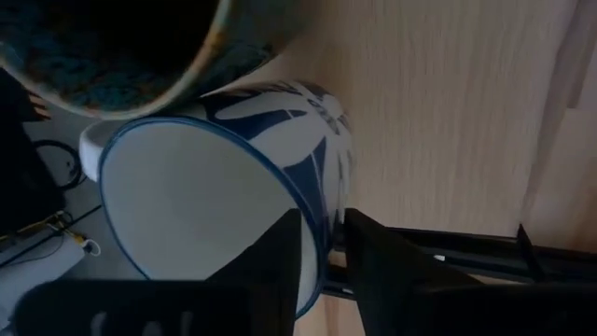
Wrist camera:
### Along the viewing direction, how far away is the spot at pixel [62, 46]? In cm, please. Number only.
9.3

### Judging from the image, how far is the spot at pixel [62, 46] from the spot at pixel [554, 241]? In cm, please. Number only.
29.6

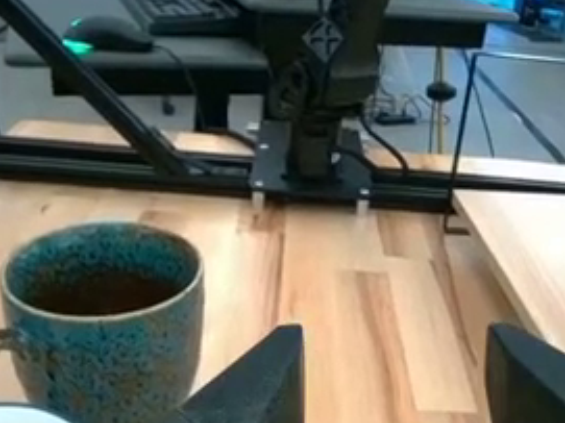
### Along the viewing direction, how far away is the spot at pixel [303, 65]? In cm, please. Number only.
65.6

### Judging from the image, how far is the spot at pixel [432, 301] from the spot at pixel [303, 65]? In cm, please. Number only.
25.8

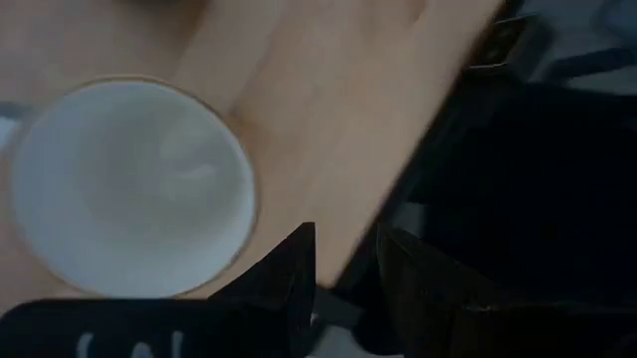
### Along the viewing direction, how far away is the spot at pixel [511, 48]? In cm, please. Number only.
24.6

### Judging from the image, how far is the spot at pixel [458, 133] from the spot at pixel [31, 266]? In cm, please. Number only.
36.4

